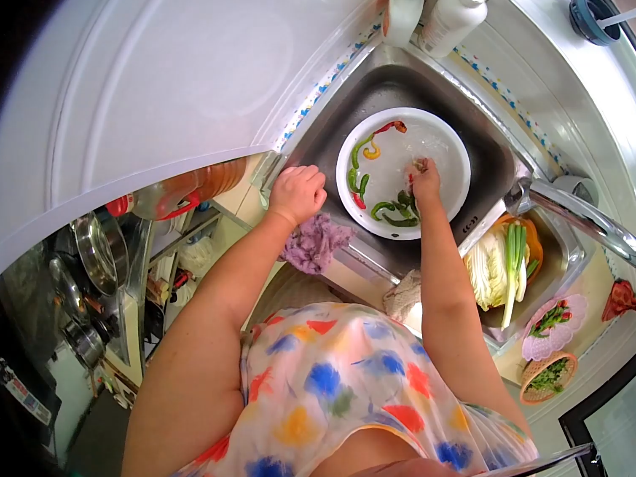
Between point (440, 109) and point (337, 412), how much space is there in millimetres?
585

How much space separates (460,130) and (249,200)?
50.2 cm

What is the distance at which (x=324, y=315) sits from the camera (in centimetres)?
36.0

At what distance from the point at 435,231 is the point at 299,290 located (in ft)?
1.23

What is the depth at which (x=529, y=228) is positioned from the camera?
0.51 meters

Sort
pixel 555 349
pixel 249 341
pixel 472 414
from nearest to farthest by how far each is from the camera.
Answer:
pixel 472 414
pixel 249 341
pixel 555 349

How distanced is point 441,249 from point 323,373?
32.4 cm

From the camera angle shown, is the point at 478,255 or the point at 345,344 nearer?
the point at 345,344

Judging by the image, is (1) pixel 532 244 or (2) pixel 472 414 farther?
(1) pixel 532 244

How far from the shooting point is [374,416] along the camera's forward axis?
7.75 inches

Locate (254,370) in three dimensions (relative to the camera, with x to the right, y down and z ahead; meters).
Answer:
(-0.073, 0.137, 0.244)

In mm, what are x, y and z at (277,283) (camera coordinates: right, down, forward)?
(-127, 135, 775)

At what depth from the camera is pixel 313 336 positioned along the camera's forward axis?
11.86 inches

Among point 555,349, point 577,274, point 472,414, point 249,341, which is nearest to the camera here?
point 472,414

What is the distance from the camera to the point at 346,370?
251 millimetres

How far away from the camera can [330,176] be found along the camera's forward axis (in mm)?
638

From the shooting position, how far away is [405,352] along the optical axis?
0.920 feet

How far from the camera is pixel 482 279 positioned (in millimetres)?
550

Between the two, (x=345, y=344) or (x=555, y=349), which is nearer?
(x=345, y=344)

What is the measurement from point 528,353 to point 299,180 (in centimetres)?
74.9

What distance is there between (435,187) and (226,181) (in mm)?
414

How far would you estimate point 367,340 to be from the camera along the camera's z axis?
29.0 cm

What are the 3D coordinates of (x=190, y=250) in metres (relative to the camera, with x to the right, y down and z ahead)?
(-0.712, 0.057, 1.309)
